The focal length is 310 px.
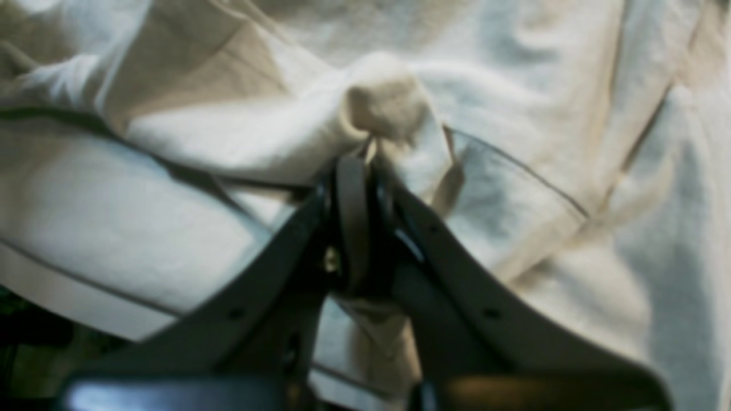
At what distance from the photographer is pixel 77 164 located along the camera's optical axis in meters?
0.14

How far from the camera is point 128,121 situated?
132mm

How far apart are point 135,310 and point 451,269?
0.13 m

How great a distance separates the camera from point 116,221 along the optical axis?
0.14 meters

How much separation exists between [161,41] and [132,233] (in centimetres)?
8.1

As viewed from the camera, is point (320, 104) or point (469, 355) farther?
point (320, 104)

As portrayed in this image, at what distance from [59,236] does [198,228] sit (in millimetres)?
69

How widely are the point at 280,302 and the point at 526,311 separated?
47 mm

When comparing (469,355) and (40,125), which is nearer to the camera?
(469,355)

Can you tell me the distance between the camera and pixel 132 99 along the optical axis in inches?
5.12

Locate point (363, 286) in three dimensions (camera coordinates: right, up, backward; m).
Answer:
(-0.001, -0.025, -0.098)

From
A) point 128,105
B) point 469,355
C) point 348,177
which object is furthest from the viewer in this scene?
point 128,105

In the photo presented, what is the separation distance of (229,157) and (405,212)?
74 mm

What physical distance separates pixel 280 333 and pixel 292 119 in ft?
0.27

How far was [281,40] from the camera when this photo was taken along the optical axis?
137 mm

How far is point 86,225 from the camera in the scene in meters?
0.14

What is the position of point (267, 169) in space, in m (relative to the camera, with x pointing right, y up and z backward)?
(-0.037, 0.014, -0.118)

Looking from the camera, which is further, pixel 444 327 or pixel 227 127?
pixel 227 127

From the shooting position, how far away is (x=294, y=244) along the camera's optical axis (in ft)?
0.26

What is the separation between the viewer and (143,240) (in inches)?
5.23

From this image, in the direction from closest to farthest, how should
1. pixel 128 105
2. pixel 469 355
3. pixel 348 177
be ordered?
1. pixel 469 355
2. pixel 348 177
3. pixel 128 105

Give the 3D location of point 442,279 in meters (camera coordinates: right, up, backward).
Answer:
(0.016, -0.015, -0.066)

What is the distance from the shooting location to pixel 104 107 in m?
0.13
